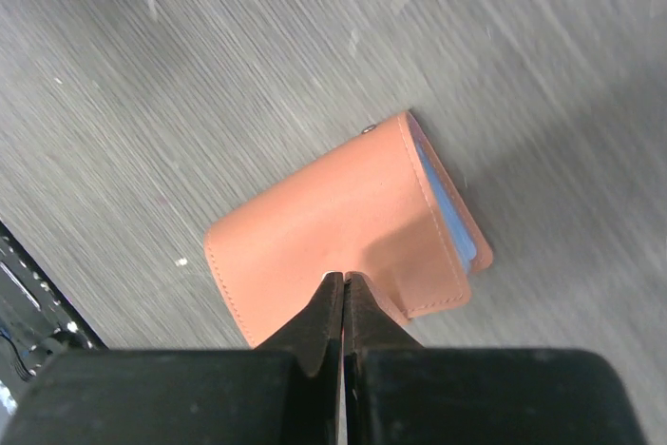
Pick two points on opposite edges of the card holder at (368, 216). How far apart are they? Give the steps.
True span ≈ 11.0 cm
Edge pixels: (236, 319), (457, 193)
Apparent span = √((457 - 236)² + (319 - 193)²) = 254 px
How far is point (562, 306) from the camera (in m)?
0.176
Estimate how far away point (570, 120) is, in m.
0.152
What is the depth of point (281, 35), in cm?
17.1
